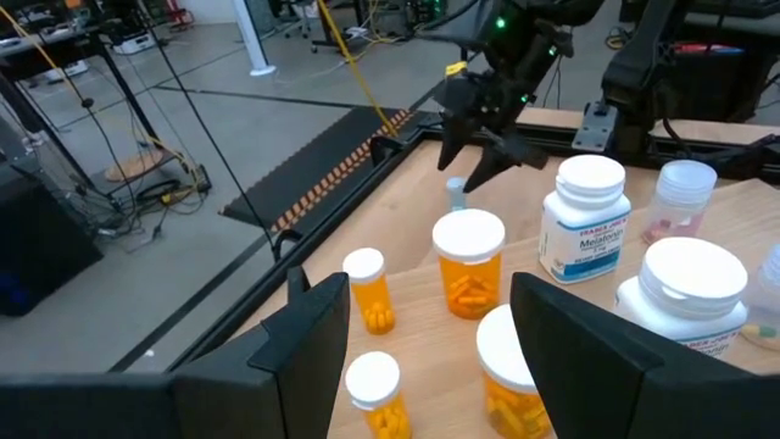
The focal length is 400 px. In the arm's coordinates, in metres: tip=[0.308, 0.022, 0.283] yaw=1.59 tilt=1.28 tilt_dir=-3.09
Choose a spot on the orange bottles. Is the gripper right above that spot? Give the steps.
Orange bottles: pixel (469, 262)
Where the gripper would land: below the picture
Offset right in the picture ≈ 0.026 m
Offset up in the picture ≈ 0.101 m
Picture right, in the arm's axes = (cos(yaw), sin(yaw)) = (cos(1.59), sin(1.59)) = (-0.019, 1.000)
Picture up, in the arm's axes = (-sin(yaw), cos(yaw)) = (-1.000, -0.019)
Move = offset right × picture right + offset up × picture up = 0.026 × (-0.019, 1.000) + 0.101 × (-1.000, -0.019) = (-0.101, 0.024) m
Target = tip + move = (0.308, 0.022) + (-0.101, 0.024) = (0.207, 0.046) m
Length of the move = √((-0.101)² + 0.024²) = 0.104 m
Lined up (within 0.02 m)? 0.104 ≥ 0.02, so no
